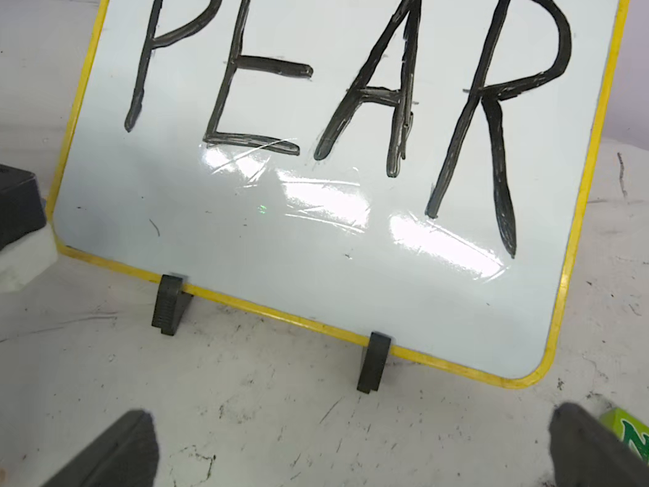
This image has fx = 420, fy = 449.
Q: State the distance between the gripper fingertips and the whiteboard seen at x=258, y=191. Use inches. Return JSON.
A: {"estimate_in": 7.9}
